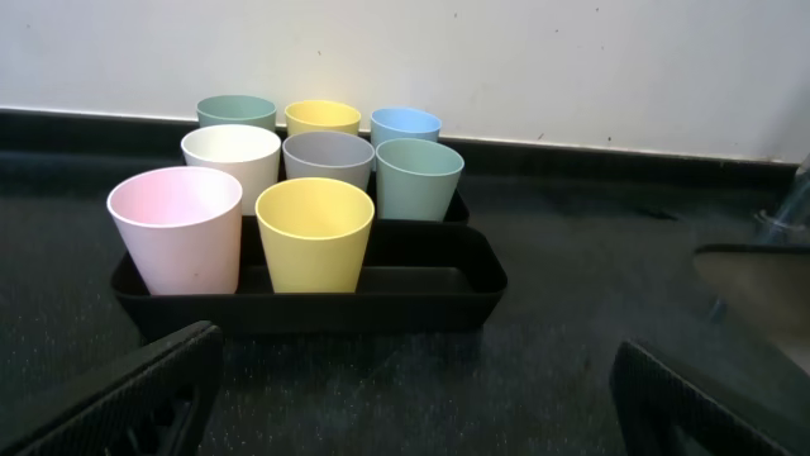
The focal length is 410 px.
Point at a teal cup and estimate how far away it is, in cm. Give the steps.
Location: (411, 175)
Opposite edges: (376, 177), (457, 181)
Size in pixels = √((457 - 376)² + (181 - 177)²) = 81 px
Real size ≈ 6.7 cm
Depth = focal length · real size / size in pixels = 410 · 6.7 / 81 = 33.9 cm
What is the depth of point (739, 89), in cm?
54.1
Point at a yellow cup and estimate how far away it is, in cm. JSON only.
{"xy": [313, 209], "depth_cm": 29.8}
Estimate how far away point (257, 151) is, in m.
0.352
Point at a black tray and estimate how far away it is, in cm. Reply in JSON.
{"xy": [437, 251], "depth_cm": 35.3}
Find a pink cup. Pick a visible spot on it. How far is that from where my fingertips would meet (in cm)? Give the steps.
Where the fingertips would meet: at (397, 380), depth ≈ 9.6 cm
Pink cup: at (175, 204), depth ≈ 27.4 cm
Ahead = object depth - fingertip depth = 27.4 - 9.6 = 17.8 cm
Right of the fingertips ≈ -14.9 cm
Down from the fingertips ≈ -5.2 cm
Straight-line distance = √(ahead² + right² + down²) = √(17.8² + (-14.9)² + (-5.2)²) = 23.8 cm
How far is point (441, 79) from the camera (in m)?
0.477
